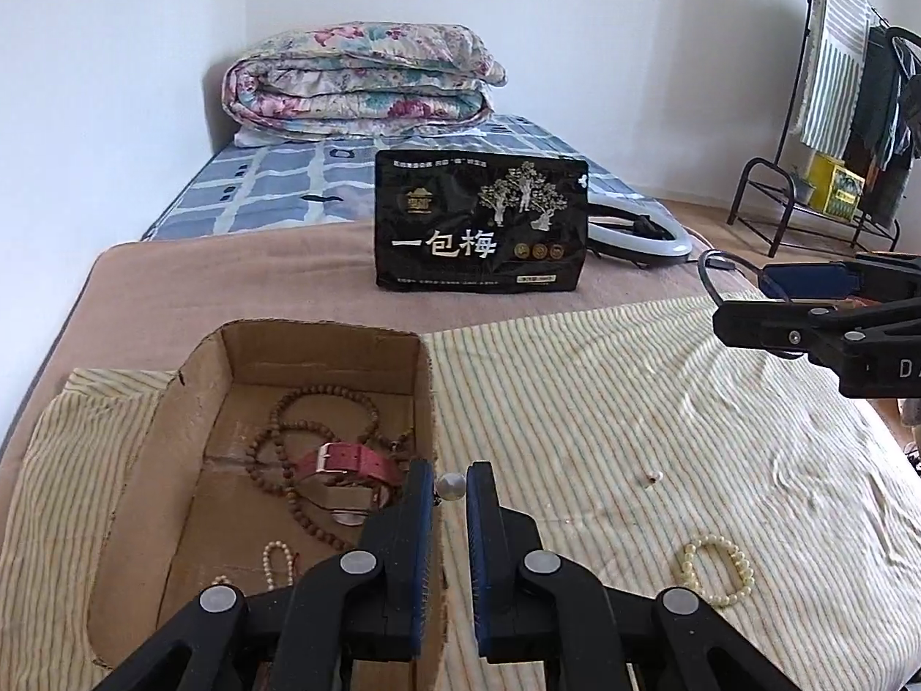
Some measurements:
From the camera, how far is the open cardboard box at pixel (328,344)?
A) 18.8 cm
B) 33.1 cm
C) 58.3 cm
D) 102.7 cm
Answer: B
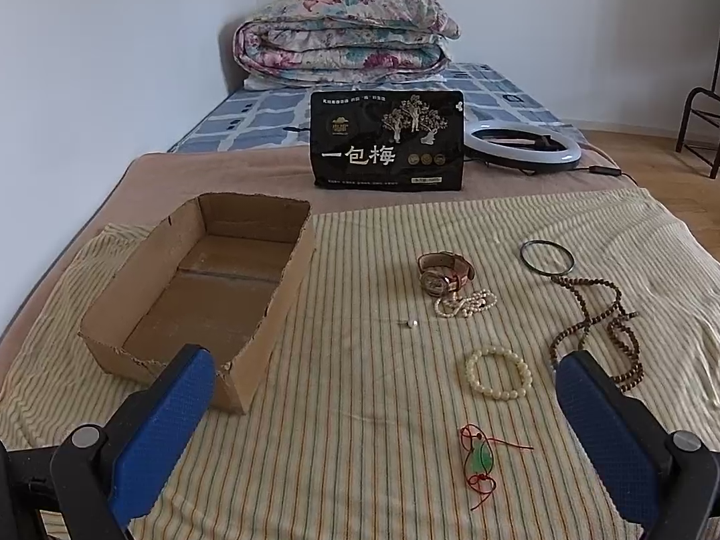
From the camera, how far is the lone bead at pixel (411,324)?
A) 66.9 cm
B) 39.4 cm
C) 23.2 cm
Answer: B
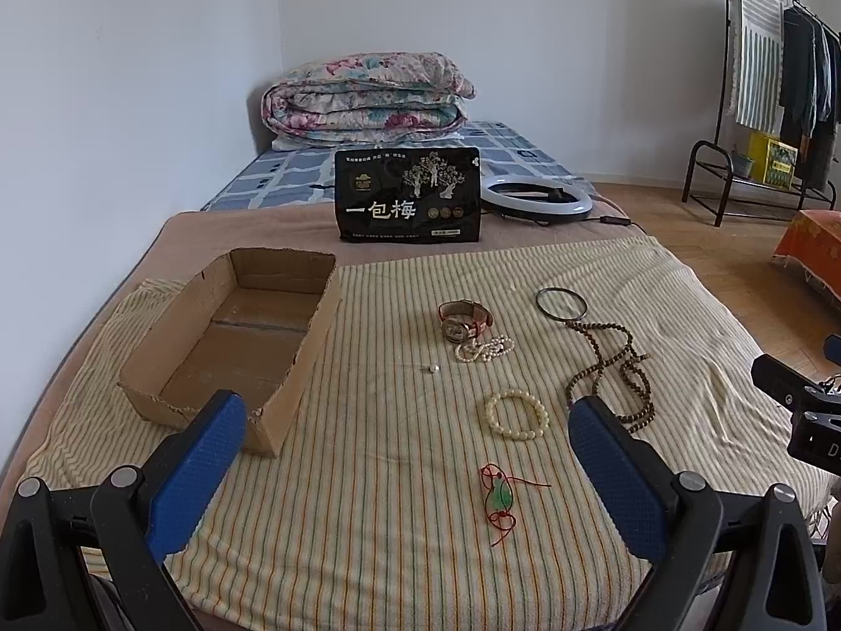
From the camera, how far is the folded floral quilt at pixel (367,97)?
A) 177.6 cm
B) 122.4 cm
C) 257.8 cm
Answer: B
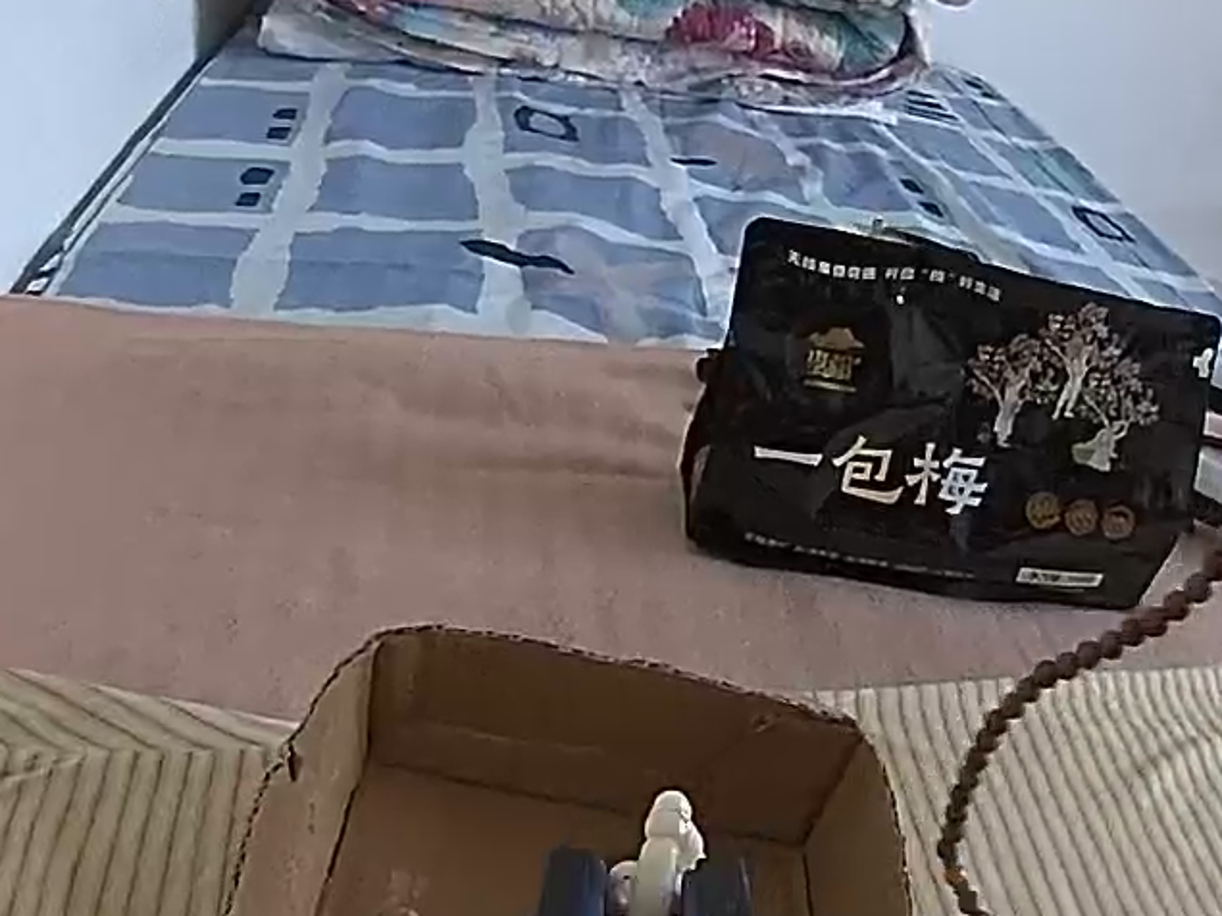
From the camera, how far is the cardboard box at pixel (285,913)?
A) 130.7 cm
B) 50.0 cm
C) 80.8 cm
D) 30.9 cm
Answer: D
